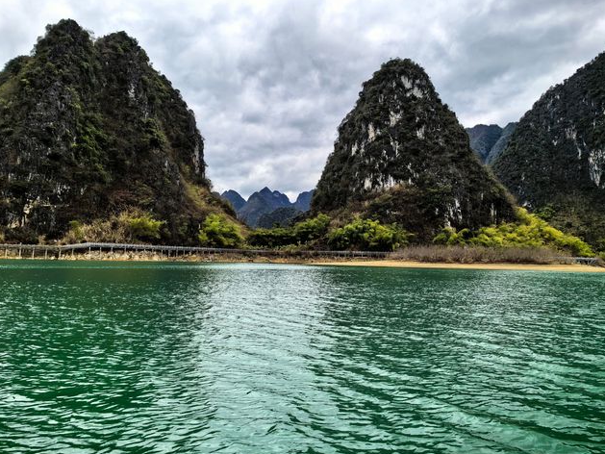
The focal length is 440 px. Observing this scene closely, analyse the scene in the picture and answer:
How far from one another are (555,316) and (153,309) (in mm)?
28565

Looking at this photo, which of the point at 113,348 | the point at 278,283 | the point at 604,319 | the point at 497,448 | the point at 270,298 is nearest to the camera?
the point at 497,448

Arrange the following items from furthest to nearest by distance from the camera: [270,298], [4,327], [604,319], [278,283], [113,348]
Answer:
[278,283], [270,298], [604,319], [4,327], [113,348]

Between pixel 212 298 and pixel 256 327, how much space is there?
14.1 meters

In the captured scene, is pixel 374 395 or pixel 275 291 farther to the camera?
pixel 275 291

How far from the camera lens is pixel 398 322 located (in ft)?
92.4

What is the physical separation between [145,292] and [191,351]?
964 inches

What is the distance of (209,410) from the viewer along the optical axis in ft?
41.6

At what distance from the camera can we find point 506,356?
1959cm

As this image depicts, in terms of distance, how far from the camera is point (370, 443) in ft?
34.7

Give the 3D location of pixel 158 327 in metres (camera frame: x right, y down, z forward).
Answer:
(-8.16, 5.70, 24.94)

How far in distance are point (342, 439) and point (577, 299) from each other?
40671 mm

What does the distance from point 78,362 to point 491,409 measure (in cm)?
1526

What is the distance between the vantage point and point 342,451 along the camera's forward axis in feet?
33.2

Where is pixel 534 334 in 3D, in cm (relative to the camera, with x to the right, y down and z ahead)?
(1292, 599, 2456)

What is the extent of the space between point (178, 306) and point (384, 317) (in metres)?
15.4

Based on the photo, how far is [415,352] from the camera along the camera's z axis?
66.0 feet

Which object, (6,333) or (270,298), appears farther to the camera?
(270,298)

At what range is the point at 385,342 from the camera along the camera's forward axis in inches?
866

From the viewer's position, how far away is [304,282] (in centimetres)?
5829

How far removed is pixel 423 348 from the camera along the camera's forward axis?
2092 cm

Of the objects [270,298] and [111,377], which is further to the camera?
[270,298]

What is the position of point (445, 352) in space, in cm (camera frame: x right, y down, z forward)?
(657, 577, 2020)
